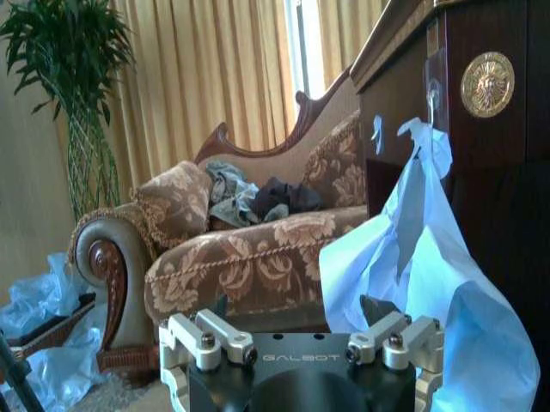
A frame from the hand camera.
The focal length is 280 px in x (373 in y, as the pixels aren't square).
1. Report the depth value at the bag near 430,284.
0.22 m.
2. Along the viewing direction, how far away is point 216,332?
0.15 m.
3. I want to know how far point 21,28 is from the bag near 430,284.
2.54 m.
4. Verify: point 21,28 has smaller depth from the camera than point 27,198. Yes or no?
Yes.
